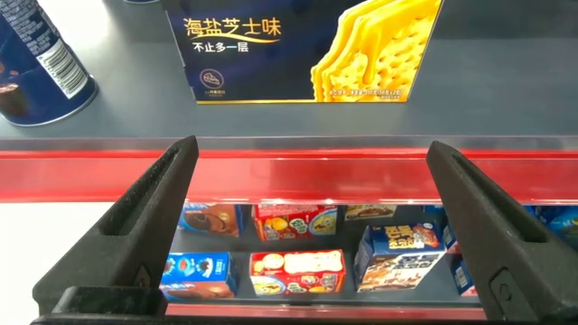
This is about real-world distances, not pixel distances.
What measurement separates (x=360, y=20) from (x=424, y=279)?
487 millimetres

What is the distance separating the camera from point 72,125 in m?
0.210

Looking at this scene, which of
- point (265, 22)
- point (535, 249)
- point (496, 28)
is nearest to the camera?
point (535, 249)

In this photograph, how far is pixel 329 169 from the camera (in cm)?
20.5

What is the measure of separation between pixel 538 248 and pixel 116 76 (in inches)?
11.20

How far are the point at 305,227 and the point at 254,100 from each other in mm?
370

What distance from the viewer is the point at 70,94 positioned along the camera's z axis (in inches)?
8.34

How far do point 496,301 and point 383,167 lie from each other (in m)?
0.127

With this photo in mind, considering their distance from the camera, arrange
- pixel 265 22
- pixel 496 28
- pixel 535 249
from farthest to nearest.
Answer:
pixel 496 28 > pixel 265 22 > pixel 535 249

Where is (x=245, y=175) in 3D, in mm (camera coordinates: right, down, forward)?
(-31, 7, 208)

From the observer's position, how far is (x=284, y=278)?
46.2cm

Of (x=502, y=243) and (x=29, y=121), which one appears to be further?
(x=29, y=121)

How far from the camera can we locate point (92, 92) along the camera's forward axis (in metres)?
0.227

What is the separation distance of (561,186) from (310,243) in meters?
0.409

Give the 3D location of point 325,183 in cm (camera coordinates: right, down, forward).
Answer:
(2.6, 1.2, 20.9)

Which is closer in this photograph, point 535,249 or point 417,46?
point 535,249

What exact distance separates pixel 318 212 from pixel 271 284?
0.471 feet

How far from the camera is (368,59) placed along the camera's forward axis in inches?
7.47

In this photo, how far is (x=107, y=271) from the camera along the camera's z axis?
6.8cm

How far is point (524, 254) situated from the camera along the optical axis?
0.074 m

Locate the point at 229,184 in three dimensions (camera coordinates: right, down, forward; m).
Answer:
(-0.042, 0.013, 0.211)

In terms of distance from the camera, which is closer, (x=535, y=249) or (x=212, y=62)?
(x=535, y=249)

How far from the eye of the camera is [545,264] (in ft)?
0.233
